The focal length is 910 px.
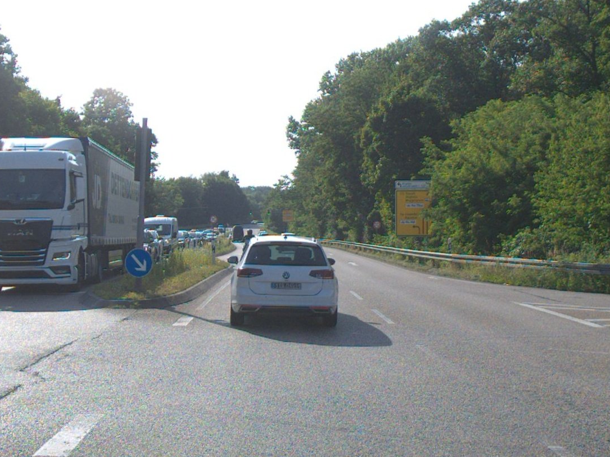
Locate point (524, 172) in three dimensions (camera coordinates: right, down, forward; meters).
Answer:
(11.15, -2.74, 46.46)

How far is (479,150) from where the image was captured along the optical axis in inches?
1791

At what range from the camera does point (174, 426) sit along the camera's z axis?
7.10 meters

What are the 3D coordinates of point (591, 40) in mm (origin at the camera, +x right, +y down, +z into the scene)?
(18177, -11377, 58155)

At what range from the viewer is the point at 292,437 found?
683 centimetres

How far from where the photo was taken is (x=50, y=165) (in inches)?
885

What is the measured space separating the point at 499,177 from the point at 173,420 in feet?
134

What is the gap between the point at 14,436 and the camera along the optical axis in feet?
21.7

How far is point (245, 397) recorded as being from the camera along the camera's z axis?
837cm

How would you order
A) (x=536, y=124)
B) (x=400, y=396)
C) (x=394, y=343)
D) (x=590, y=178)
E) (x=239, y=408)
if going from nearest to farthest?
(x=239, y=408) < (x=400, y=396) < (x=394, y=343) < (x=590, y=178) < (x=536, y=124)

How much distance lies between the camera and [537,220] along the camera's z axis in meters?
42.5

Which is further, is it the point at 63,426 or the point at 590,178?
the point at 590,178

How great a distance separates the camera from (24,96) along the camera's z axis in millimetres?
65830

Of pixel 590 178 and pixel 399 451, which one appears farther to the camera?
pixel 590 178

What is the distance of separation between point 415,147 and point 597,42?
17.0 metres

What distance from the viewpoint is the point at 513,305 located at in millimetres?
19961

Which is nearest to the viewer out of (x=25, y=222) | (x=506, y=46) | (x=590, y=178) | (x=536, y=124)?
(x=25, y=222)

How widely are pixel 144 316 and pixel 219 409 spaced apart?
8381mm

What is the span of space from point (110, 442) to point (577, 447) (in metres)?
3.35

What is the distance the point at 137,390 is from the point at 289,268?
17.7 ft

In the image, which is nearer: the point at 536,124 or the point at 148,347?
the point at 148,347

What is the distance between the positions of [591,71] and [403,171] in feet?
57.3

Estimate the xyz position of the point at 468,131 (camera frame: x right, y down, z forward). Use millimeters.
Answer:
(10942, -6249, 61281)
